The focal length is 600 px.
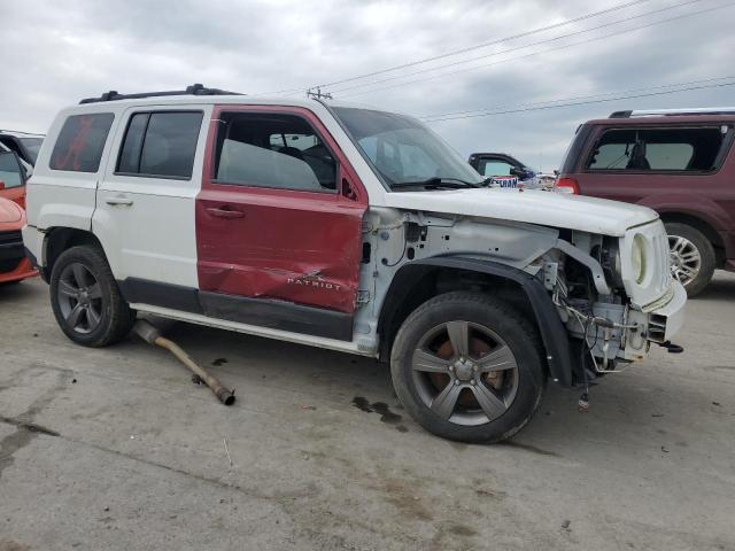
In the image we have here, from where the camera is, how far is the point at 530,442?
135 inches

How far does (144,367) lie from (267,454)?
176cm

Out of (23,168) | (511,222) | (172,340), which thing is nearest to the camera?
(511,222)

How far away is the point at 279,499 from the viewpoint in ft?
9.14

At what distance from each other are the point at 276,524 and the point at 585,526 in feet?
4.46

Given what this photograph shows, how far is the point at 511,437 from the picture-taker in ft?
11.1

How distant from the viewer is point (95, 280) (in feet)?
15.7

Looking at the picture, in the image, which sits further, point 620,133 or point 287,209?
point 620,133

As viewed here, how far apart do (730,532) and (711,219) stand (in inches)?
202

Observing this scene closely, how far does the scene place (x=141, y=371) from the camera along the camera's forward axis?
4.44 m

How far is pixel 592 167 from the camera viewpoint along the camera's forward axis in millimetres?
7434

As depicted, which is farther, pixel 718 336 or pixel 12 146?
pixel 12 146

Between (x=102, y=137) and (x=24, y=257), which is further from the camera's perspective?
(x=24, y=257)

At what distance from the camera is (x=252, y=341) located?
5188 millimetres

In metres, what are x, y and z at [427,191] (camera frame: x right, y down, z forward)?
(0.37, -0.52, 3.71)

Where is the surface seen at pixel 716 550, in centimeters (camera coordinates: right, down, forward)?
(145, 115, 249)

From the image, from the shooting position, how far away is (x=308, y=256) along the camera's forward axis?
3.67m

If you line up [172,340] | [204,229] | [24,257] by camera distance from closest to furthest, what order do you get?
[204,229] < [172,340] < [24,257]

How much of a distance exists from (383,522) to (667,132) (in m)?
6.33

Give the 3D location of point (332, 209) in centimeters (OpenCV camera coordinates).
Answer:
(-21, -40, 358)

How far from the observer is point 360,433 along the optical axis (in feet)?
11.4

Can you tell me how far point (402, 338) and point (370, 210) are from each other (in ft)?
2.53

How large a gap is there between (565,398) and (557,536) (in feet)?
5.28
